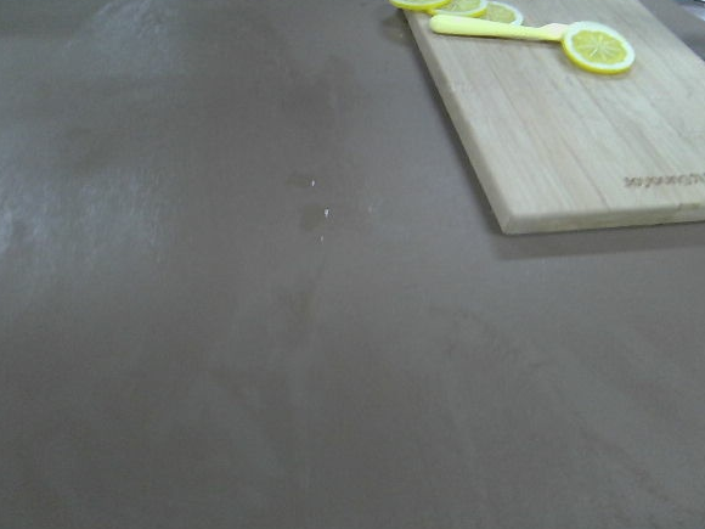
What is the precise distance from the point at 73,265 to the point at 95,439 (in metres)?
0.109

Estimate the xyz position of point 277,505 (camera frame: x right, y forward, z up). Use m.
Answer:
(-0.031, 0.229, -0.098)

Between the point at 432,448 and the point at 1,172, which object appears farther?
the point at 1,172

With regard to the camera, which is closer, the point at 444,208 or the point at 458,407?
the point at 458,407

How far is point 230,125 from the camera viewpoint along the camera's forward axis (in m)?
0.408

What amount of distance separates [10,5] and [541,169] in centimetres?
49.1

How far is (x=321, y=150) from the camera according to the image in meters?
0.394

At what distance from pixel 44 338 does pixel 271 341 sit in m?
0.110

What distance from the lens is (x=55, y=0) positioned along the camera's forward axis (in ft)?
1.732

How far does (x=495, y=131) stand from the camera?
39.3cm

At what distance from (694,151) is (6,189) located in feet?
1.495

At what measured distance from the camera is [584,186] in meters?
0.354

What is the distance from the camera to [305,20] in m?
0.530

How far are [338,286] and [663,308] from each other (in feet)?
0.597

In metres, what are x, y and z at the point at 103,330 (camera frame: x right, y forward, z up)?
(-0.124, 0.284, -0.033)

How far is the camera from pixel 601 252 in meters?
0.338

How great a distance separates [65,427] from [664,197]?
0.358 metres

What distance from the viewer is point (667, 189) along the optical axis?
1.175 feet

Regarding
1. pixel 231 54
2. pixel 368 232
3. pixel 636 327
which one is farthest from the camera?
pixel 231 54

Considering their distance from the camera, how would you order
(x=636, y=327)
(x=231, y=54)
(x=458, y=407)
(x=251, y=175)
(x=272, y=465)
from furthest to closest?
(x=231, y=54) > (x=251, y=175) > (x=636, y=327) > (x=458, y=407) > (x=272, y=465)

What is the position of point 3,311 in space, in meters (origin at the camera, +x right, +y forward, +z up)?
(-0.177, 0.288, -0.024)

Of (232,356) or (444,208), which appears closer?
(232,356)

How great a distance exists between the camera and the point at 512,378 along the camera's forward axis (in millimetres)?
275
